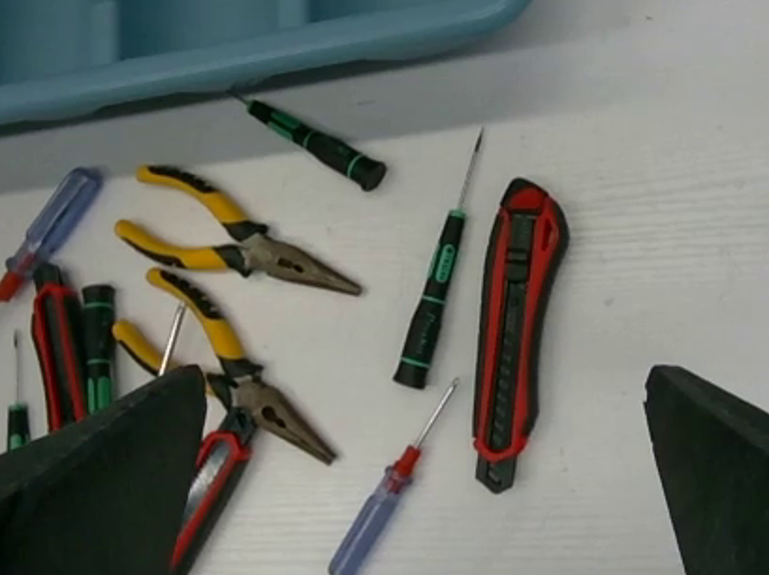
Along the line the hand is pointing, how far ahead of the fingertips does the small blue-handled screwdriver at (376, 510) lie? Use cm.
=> roughly 8.5 centimeters
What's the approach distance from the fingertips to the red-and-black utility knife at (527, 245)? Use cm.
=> roughly 17.6 centimeters
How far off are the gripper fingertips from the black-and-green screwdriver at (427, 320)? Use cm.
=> roughly 24.3 centimeters
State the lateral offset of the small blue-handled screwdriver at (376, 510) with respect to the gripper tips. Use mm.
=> left: 26 millimeters
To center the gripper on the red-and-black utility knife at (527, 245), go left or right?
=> right
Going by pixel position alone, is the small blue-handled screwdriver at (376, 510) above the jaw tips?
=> no
